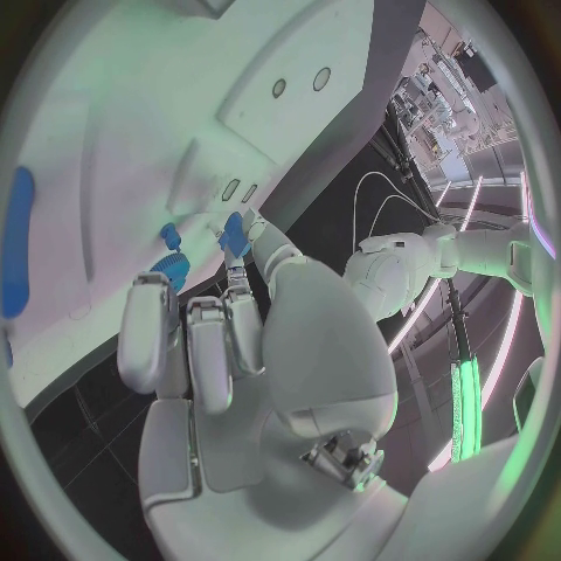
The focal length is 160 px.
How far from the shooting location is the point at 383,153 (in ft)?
1.530

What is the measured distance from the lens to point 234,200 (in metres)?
0.162

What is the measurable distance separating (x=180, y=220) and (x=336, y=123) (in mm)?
240

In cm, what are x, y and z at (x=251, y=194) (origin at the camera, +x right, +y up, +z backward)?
(-2.9, 8.4, -18.2)

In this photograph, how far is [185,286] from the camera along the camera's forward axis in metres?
0.251

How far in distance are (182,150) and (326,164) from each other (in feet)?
1.113

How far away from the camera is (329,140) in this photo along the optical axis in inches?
8.80

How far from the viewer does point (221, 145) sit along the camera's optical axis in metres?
0.096

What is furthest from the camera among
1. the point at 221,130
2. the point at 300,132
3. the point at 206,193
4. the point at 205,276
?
the point at 205,276

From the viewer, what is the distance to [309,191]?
406 millimetres

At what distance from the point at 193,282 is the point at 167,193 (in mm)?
195

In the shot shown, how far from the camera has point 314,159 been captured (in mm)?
253

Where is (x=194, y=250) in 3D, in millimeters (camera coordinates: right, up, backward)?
(-105, 31, -189)

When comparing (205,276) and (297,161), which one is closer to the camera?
(297,161)

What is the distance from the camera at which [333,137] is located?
0.222 metres

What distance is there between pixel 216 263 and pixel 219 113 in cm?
24.4

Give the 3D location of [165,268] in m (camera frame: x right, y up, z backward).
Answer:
(-0.114, 0.010, -0.139)

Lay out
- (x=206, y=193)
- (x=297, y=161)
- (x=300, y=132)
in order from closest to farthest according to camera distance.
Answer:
(x=206, y=193)
(x=300, y=132)
(x=297, y=161)

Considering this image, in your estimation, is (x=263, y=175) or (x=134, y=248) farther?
(x=263, y=175)

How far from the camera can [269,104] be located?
0.088m

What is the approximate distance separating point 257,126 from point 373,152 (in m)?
0.655

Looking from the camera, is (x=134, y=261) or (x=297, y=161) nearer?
(x=134, y=261)

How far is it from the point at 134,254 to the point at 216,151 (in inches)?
3.77
